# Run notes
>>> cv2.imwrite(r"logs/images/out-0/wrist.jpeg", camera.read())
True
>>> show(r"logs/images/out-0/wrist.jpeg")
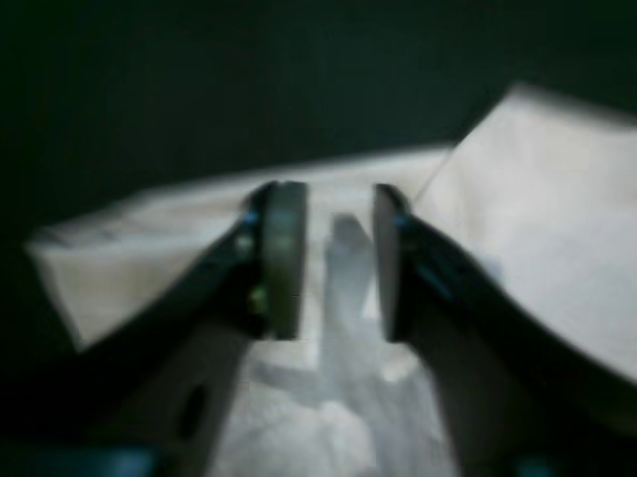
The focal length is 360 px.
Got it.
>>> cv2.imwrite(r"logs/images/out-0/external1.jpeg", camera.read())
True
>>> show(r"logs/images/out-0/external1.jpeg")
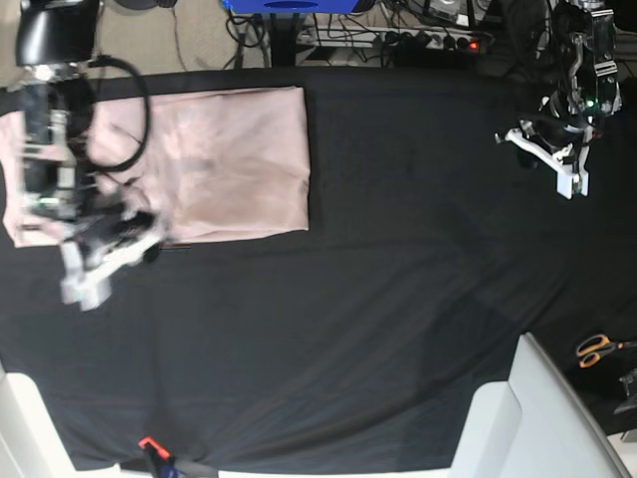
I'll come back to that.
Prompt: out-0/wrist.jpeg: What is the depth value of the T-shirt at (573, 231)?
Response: 14.4 cm

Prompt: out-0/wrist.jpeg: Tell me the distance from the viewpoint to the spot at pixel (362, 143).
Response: 17.7 cm

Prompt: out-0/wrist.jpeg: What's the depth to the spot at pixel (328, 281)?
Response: 18.4 cm

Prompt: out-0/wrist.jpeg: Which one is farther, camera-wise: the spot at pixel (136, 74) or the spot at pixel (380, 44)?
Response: The spot at pixel (136, 74)

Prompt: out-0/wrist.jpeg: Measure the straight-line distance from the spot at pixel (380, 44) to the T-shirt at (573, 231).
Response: 11.7 cm

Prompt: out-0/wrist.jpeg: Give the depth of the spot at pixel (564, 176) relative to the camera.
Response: 14.6 cm

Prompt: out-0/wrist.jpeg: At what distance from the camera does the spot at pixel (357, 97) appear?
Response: 17.4 cm

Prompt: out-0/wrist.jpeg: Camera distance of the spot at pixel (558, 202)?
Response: 14.6 cm

